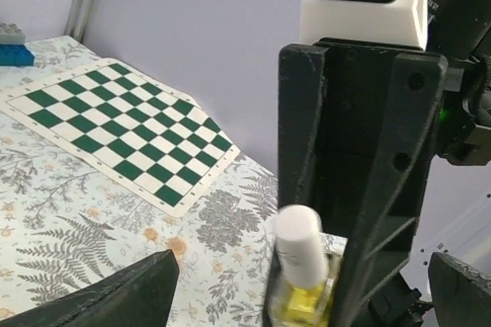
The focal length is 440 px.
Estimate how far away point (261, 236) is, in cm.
74.2
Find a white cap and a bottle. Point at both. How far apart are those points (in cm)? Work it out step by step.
White cap: at (295, 223), depth ≈ 14.2 cm
Bottle: at (301, 303), depth ≈ 16.2 cm
Offset across the image ≈ 3.0 cm
Depth offset = 16.2 - 14.2 = 2.0 cm
Total distance = √(offset across the image² + depth offset²) = √(3.0² + 2.0²) = 3.6 cm
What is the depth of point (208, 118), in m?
0.923
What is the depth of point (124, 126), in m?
0.761
